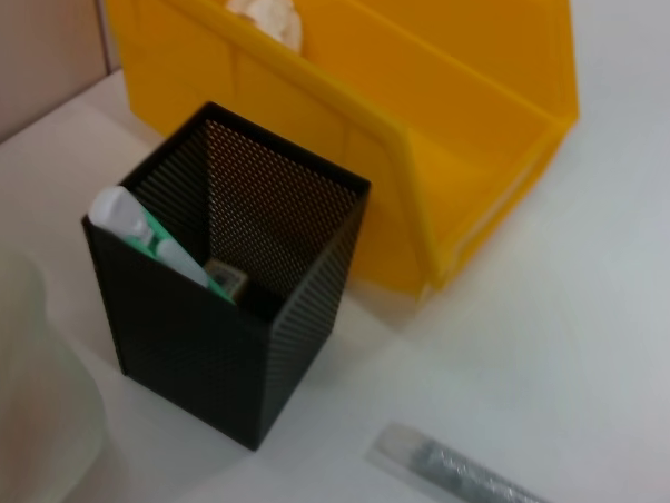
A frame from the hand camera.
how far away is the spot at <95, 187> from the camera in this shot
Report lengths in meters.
0.364 m
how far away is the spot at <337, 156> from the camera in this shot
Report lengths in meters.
0.286 m
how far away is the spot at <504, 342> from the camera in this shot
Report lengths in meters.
0.344 m
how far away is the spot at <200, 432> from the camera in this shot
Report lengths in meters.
0.294 m
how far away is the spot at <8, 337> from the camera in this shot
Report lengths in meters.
0.268 m
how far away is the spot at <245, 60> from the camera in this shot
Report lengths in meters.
0.286 m
